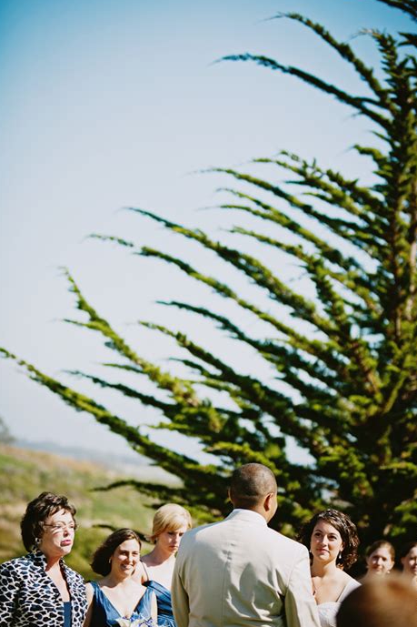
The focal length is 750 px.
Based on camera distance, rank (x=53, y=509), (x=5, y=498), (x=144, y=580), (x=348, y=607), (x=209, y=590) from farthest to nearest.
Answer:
(x=5, y=498), (x=144, y=580), (x=53, y=509), (x=209, y=590), (x=348, y=607)

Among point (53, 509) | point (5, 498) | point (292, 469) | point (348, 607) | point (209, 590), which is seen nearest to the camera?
point (348, 607)

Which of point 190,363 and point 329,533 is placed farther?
point 190,363

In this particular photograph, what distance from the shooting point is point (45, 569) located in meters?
4.46

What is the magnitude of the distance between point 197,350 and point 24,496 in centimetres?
3035

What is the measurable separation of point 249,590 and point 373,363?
18.3 feet

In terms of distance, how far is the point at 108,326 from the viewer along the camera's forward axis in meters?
9.14

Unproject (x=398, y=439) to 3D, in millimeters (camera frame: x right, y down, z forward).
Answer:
(2302, 1520, 9052)

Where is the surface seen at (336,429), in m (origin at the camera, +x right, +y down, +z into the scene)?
(1.50, 1.35, 8.76)

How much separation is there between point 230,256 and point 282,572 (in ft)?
20.8

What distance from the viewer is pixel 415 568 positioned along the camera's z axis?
5882mm

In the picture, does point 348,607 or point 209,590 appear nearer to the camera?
point 348,607

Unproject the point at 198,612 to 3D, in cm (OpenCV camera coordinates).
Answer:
(-5, 138, 344)

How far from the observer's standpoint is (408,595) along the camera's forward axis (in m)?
1.96

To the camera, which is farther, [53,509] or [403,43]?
[403,43]

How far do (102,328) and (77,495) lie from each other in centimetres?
3031

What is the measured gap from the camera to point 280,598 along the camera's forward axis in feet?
11.0

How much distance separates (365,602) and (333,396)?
23.1ft

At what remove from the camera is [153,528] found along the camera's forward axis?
5659 millimetres

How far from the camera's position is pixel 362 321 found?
997 cm

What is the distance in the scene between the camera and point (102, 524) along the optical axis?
8.87 metres

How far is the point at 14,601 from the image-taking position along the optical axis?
4.25 meters

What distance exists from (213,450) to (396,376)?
7.22 ft
